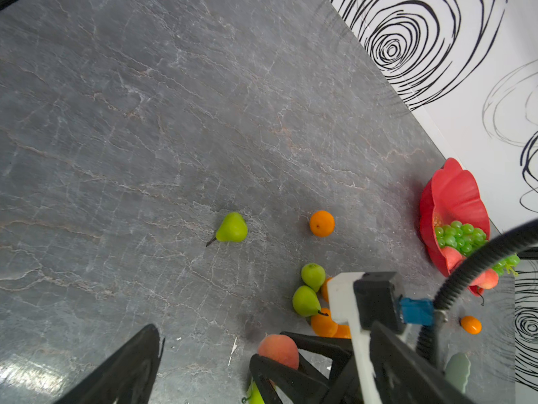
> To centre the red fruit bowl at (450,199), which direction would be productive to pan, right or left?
right
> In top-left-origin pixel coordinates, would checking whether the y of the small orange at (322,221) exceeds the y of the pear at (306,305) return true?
no
